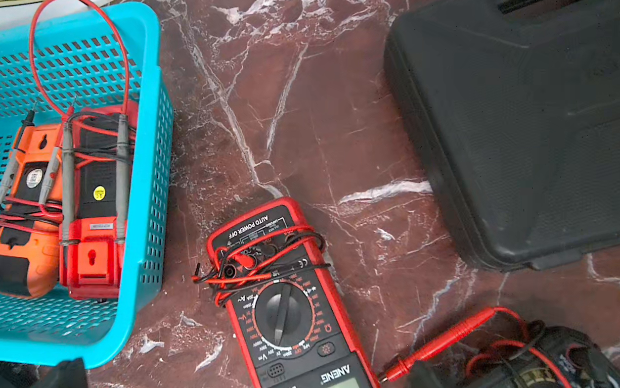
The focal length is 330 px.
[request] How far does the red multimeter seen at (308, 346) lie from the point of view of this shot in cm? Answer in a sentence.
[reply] Its depth is about 25.6 centimeters.
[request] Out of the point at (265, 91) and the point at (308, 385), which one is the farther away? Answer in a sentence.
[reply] The point at (265, 91) sits farther back.
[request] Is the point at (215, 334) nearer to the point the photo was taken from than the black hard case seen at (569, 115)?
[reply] no
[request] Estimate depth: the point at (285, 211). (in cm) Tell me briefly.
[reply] 27.7 centimeters.
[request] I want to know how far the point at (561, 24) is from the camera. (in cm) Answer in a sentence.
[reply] The point at (561, 24) sits about 26.2 centimeters away.
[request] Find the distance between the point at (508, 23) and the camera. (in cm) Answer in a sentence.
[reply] It's 26.6 centimeters away.
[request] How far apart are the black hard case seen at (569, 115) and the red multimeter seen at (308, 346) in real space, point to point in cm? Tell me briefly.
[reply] About 22.3 centimeters, straight-line.
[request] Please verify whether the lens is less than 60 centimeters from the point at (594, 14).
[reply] yes
